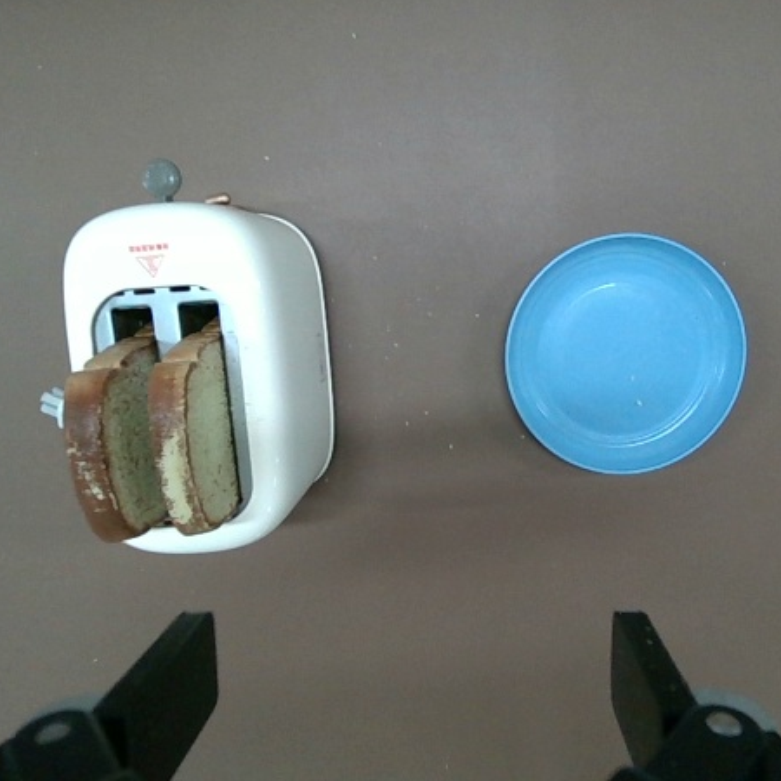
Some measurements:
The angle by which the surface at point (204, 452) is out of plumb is 2 degrees.
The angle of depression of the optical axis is 79 degrees.
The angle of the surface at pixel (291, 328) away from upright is 2 degrees.
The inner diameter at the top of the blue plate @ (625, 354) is 18.4 centimeters.
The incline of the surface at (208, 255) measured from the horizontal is 7 degrees.
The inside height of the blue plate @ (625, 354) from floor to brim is 1.3 centimeters.
